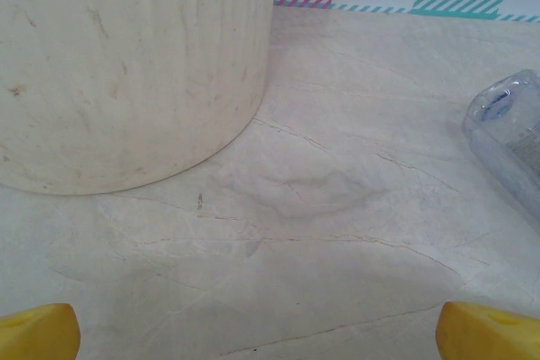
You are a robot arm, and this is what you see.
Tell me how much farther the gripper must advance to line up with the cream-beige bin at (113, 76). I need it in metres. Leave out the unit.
0.084
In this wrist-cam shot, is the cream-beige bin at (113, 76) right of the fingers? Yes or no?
No.
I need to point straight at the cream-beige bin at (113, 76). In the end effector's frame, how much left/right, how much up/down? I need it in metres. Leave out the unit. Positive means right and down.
-0.058, -0.049
